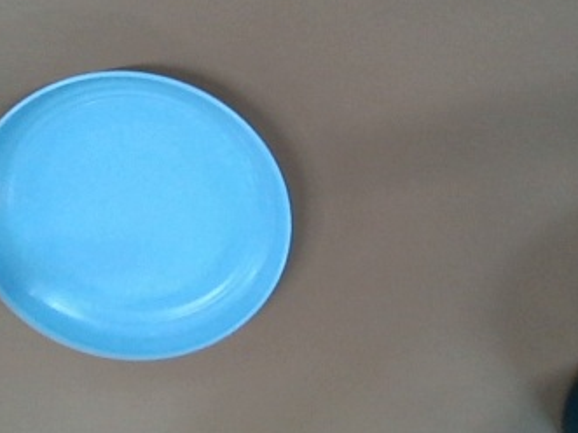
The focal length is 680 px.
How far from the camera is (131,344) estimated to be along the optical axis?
0.452 metres

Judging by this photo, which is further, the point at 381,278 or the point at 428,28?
the point at 381,278

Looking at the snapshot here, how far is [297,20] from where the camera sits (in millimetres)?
381

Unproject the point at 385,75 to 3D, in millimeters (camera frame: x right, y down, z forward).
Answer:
(55, -82, 400)

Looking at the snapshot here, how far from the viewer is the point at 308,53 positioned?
0.390 meters

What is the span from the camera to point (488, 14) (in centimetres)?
39.0

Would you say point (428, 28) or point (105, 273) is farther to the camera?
point (105, 273)

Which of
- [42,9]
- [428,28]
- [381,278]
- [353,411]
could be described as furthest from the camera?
[353,411]

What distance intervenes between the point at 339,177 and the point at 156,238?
12.2 cm

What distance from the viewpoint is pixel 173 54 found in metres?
0.383

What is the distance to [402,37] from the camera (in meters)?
0.391

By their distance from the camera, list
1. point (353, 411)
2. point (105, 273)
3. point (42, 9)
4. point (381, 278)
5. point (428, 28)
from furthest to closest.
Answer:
point (353, 411) > point (381, 278) > point (105, 273) > point (428, 28) > point (42, 9)

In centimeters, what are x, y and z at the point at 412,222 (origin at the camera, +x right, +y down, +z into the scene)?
(7.9, 0.4, 44.6)

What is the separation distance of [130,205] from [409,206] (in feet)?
0.580

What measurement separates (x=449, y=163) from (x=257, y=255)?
13.2 centimetres

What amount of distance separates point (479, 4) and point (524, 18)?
0.028m

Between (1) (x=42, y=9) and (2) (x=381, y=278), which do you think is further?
(2) (x=381, y=278)

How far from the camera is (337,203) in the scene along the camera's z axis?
434 mm

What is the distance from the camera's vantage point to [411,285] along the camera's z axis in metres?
0.468

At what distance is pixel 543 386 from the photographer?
518 millimetres

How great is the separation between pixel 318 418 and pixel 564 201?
233 mm

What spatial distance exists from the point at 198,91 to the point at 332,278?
162 mm

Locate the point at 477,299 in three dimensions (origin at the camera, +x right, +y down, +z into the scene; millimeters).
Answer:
(129, 57, 477)
